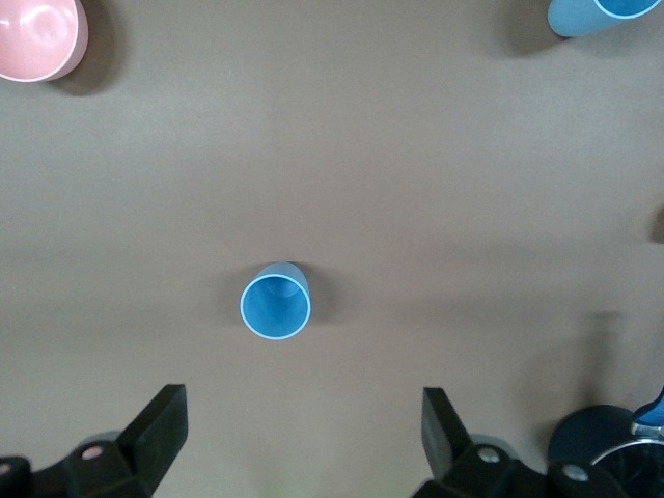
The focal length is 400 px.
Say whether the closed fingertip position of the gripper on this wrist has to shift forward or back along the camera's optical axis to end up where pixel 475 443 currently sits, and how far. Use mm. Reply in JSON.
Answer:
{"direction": "back", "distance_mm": 52}

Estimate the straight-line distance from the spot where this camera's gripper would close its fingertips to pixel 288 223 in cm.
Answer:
38.7

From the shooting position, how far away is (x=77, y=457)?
0.102 m

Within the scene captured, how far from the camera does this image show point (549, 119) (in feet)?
1.647

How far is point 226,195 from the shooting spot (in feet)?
1.732

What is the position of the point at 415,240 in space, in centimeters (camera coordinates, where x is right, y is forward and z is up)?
(10.8, 53.9, 1.4)

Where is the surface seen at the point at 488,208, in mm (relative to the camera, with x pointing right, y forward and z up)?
(202, 528, 56)

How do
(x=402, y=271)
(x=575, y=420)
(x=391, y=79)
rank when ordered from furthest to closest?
(x=575, y=420) > (x=402, y=271) > (x=391, y=79)

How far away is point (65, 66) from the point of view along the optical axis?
45.3 centimetres

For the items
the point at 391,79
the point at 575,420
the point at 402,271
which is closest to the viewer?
the point at 391,79

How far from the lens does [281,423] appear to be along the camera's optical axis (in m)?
0.606

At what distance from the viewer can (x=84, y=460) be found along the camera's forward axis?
0.332ft

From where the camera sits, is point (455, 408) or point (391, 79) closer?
point (391, 79)

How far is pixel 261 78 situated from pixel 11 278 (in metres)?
0.446

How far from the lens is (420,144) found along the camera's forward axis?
51.0cm

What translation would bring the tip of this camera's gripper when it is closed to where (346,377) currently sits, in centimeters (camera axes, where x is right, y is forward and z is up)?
(2.7, 42.4, -12.6)

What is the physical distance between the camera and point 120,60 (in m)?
0.491

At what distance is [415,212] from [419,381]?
25.0 centimetres

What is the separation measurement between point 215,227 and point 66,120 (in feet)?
0.750

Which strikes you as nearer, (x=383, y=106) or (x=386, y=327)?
(x=383, y=106)

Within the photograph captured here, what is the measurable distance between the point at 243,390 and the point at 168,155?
1.146 feet

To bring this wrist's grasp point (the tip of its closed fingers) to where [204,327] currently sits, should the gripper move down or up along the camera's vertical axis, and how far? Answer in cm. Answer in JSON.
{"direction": "down", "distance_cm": 5.0}

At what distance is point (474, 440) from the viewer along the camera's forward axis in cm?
60.9

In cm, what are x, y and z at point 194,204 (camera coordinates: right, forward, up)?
(-18.6, 53.1, 6.1)

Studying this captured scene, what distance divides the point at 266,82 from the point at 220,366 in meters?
0.397

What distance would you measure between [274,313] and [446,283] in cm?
23.7
